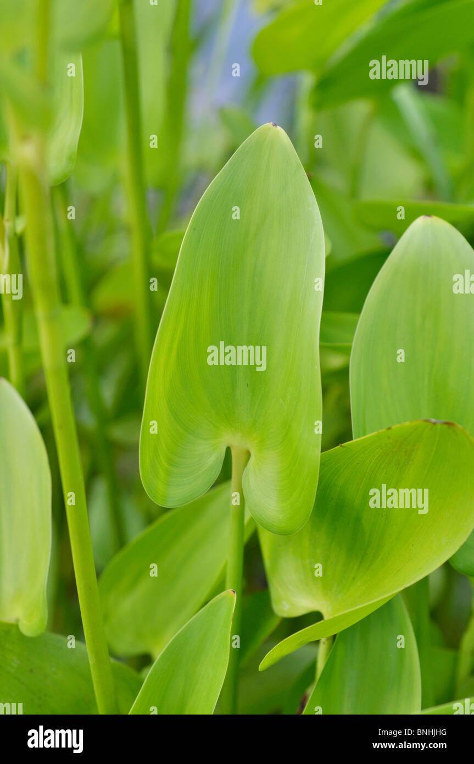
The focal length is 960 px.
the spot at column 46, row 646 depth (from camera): 0.45 m
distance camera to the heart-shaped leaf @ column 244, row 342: 0.40 m
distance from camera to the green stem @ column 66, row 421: 0.36 m
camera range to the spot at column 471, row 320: 0.42 m
